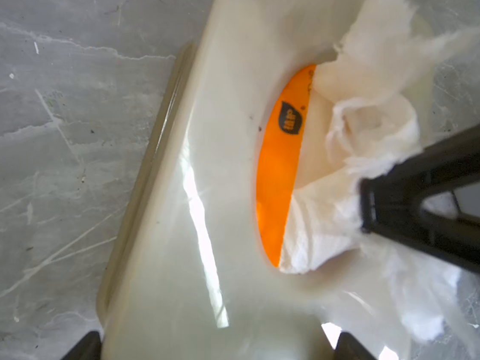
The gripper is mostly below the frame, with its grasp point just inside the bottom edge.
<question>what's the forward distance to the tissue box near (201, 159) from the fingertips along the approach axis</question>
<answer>approx. 0.023 m</answer>
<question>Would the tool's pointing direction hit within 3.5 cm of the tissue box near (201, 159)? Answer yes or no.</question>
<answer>no</answer>
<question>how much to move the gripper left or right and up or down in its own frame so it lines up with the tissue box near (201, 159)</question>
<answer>0.004 m to the left, 0.054 m up</answer>
